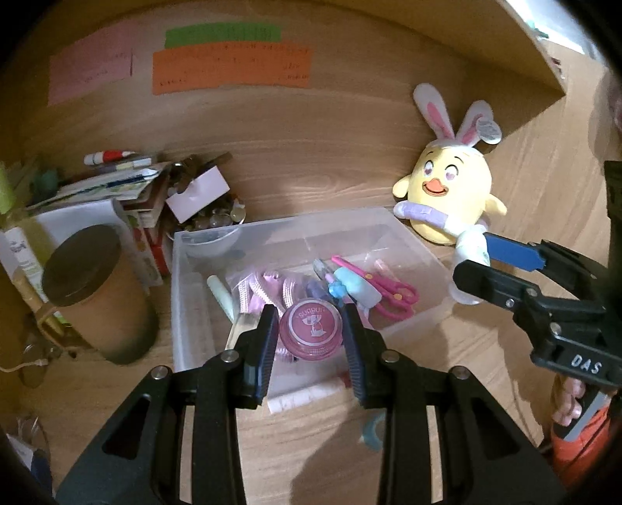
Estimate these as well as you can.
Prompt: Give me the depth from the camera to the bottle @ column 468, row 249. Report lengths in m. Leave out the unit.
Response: 0.132

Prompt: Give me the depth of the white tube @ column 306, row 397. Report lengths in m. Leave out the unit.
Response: 0.172

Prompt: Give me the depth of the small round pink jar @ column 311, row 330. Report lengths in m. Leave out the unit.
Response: 0.115

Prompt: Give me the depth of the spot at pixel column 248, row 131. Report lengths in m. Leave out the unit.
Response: 0.284

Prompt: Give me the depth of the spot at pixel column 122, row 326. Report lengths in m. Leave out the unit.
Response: 0.150

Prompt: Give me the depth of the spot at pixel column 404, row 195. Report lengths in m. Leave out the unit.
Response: 0.412

